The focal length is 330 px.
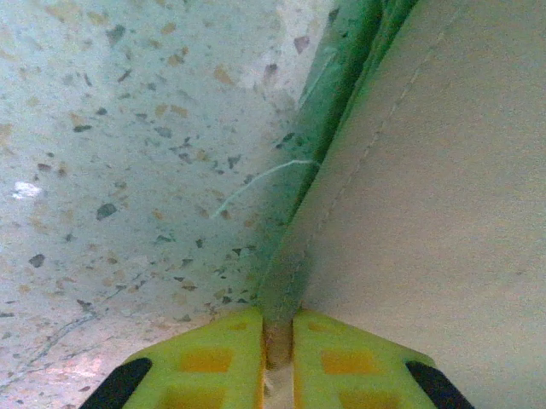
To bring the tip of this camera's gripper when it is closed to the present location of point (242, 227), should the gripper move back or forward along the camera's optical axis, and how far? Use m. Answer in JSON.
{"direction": "back", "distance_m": 0.018}

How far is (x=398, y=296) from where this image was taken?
96mm

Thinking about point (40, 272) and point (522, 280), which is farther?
point (522, 280)

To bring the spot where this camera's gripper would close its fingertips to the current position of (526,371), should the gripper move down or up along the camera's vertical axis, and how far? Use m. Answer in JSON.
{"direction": "down", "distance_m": 0.038}

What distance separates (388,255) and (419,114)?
0.120ft

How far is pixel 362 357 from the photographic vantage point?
0.068m

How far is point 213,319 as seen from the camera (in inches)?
3.48

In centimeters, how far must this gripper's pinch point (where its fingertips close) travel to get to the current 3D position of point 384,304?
3.2

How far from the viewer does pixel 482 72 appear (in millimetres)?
66

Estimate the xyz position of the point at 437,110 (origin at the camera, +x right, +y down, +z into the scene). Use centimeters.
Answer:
(3.4, -1.9, 6.8)

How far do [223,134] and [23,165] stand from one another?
1.41 inches

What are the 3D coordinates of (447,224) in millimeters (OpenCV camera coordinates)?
(45, 5, 85)

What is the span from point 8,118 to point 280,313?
0.222ft

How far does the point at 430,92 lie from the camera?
0.066 meters

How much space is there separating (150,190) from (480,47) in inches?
2.75

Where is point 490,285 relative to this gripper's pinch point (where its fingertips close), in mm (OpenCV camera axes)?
(66, -9, 9)

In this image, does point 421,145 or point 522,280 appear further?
point 522,280

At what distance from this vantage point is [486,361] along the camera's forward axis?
0.130m

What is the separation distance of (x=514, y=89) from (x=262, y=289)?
0.072m

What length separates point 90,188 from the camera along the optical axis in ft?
0.207

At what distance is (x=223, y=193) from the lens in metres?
0.070

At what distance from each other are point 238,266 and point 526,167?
74mm

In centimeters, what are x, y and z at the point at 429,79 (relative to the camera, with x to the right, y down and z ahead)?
(3.1, -2.4, 6.4)

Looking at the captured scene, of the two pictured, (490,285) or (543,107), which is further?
(490,285)

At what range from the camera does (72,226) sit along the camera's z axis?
66mm
